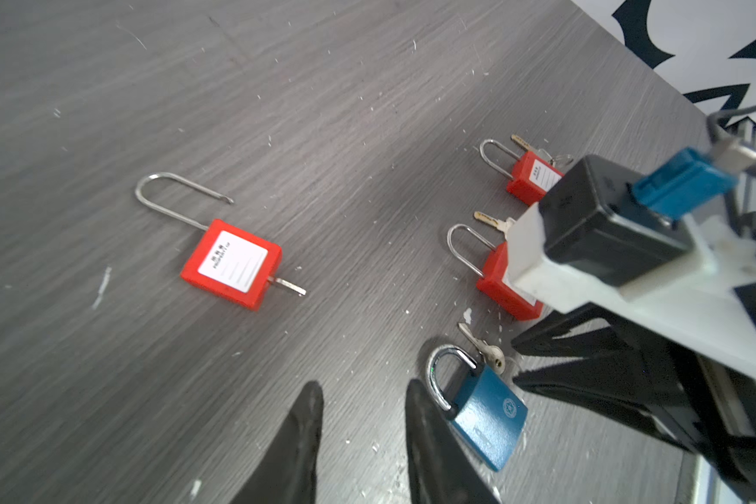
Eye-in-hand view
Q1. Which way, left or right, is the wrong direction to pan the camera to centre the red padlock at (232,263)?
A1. right

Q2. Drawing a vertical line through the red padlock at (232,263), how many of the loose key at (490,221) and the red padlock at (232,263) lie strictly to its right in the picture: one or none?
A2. one

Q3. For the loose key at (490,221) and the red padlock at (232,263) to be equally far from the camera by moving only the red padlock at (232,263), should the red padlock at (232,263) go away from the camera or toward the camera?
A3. away from the camera

